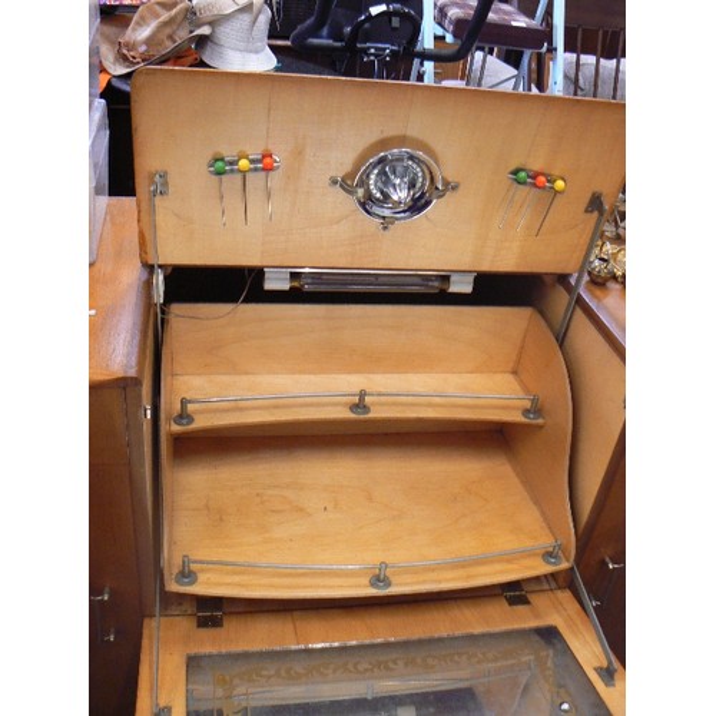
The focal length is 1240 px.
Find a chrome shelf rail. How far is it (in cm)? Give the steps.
Location: (358, 404)
Endpoints: (181, 404), (539, 398)
Apparent size = √((539 - 181)² + (404 - 398)²) = 358 px
True size ≈ 45.0 cm
Depth = focal length × true size / apparent size = 1240 × 45.0 / 358 = 155.9 cm
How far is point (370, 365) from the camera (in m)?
1.662
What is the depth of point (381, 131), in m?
1.365
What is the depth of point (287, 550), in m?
1.502
